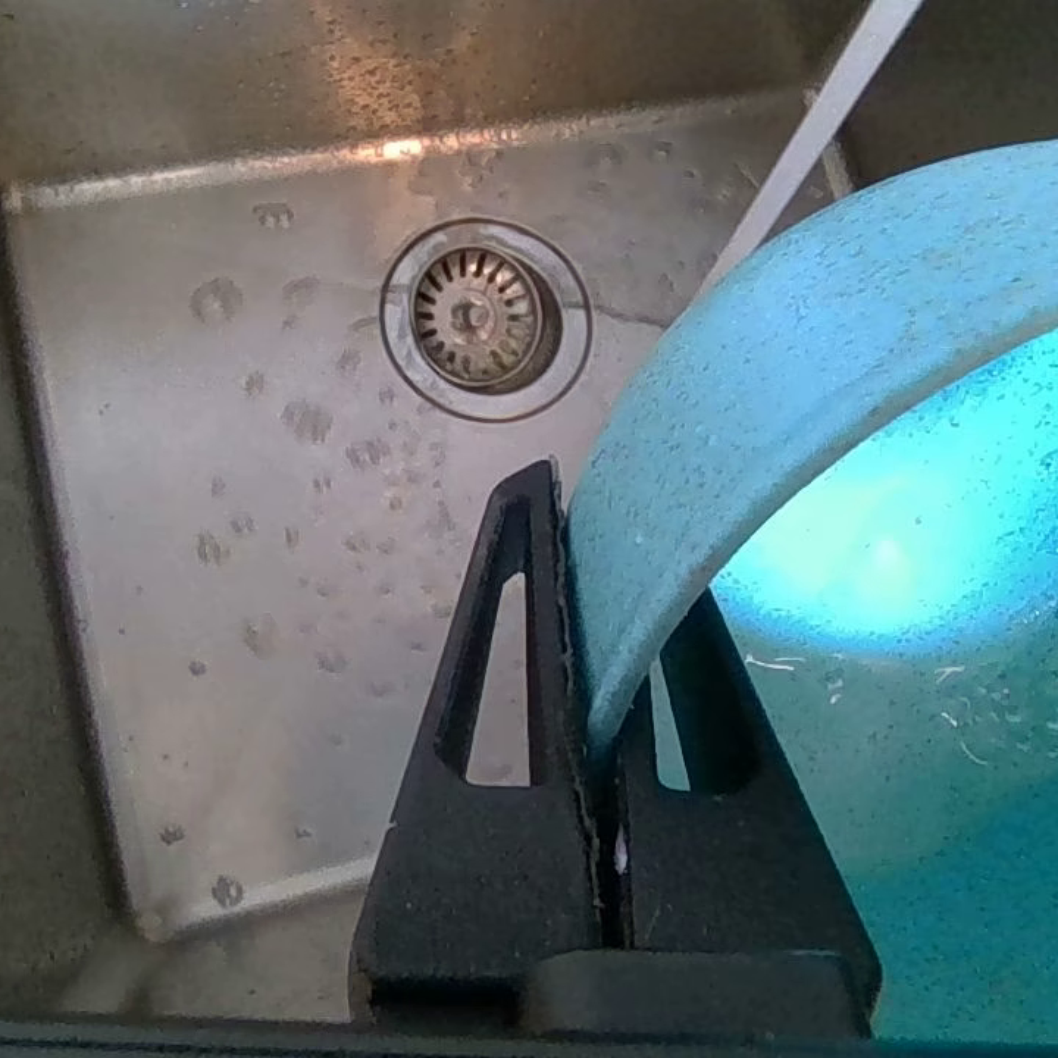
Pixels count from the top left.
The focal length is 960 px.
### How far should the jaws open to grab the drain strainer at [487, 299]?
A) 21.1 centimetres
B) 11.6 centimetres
B) 11.6 centimetres

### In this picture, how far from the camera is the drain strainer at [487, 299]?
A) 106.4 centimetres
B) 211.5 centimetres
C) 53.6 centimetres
C) 53.6 centimetres

